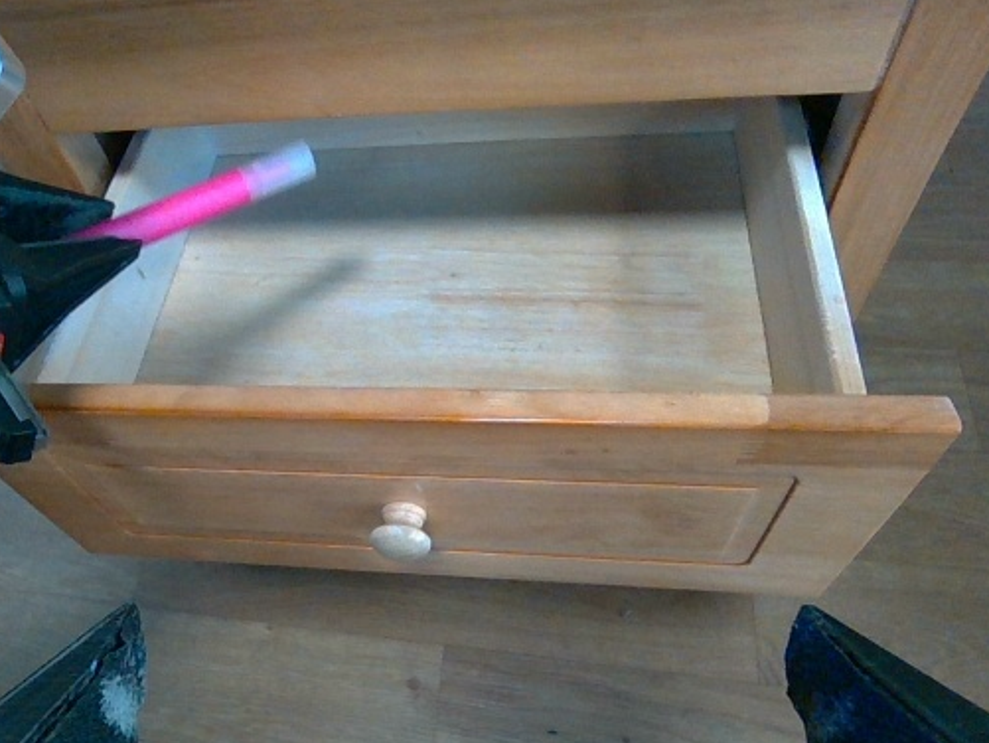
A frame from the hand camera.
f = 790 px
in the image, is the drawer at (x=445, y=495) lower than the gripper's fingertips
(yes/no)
No
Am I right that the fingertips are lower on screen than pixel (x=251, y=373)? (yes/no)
Yes
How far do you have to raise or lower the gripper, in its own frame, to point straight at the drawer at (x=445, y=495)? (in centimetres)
down 10.1
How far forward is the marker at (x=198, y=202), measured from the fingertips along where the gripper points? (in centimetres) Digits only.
23.9
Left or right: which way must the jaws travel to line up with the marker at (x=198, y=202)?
left
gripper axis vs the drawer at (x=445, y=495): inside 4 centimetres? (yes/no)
No
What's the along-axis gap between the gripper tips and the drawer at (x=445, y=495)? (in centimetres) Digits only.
18.3
